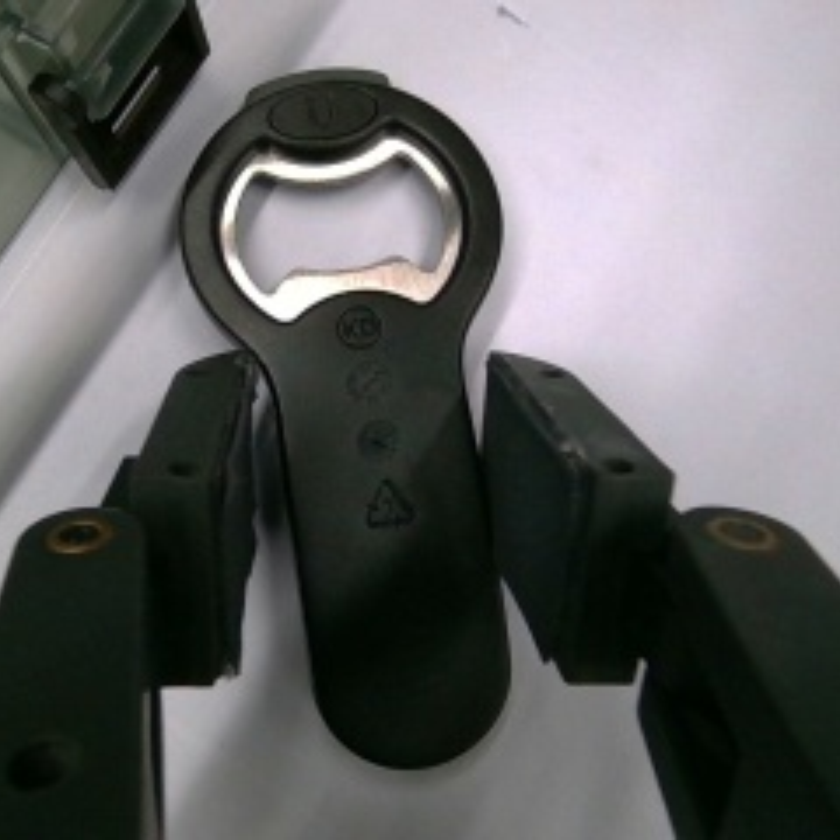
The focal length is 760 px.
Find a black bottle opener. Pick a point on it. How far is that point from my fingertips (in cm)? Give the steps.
Where the fingertips would meet: pixel (389, 433), depth ≈ 11.2 cm
Black bottle opener: pixel (355, 334), depth ≈ 10.3 cm
Ahead = object depth − fingertip depth = 10.3 − 11.2 = -0.9 cm
Right of the fingertips ≈ -0.5 cm
Down from the fingertips ≈ -1.4 cm
Total distance = √(ahead² + right² + down²) = √((-0.9)² + (-0.5)² + (-1.4)²) = 1.7 cm
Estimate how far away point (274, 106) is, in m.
0.11
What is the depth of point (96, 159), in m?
0.10
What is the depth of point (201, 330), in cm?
11.4
